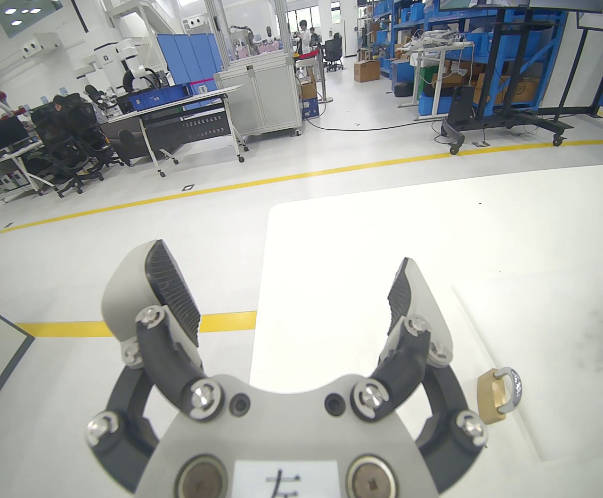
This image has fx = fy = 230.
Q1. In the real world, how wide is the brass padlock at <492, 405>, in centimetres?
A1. I'd estimate 4.0 cm.

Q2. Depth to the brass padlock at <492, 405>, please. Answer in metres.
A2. I'd say 0.190 m.

